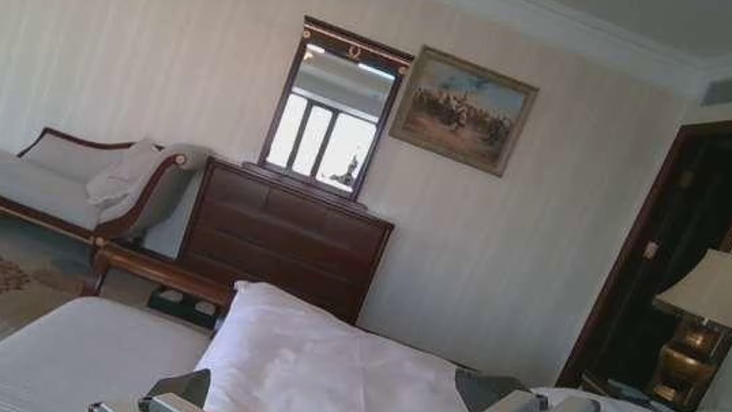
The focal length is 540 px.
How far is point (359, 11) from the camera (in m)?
3.405
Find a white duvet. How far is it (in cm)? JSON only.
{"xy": [292, 366], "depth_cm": 121.9}
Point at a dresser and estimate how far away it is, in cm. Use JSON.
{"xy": [258, 228], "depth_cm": 318.7}
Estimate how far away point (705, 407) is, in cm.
248.4
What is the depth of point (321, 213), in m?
3.161
